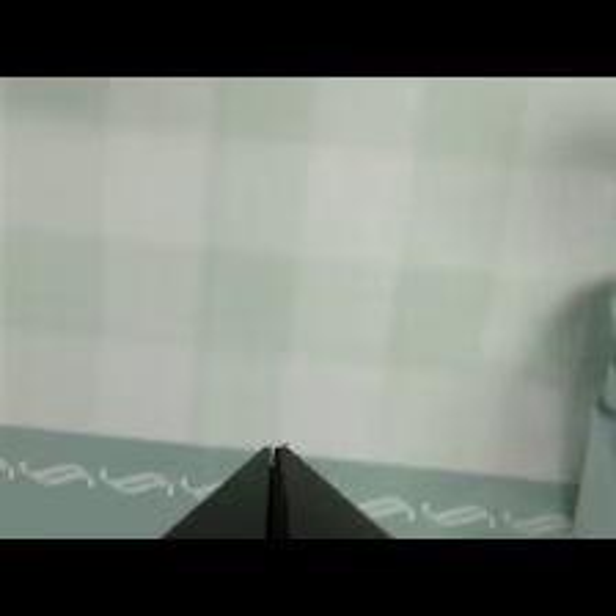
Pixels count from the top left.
From this vantage point, how far off is pixel 204,369? Answer in a sentence.
It's 27.9 centimetres away.
How far is pixel 188,438 to pixel 345,367? Tell me briefly.
Roughly 7.8 centimetres.
How much is the distance from pixel 479,325 to pixel 592,303? Tell me briefly.
Approximately 4.7 centimetres.
How far does pixel 479,507 lie from the point of view of this shot? Tell me briefly.
Approximately 28.7 centimetres.
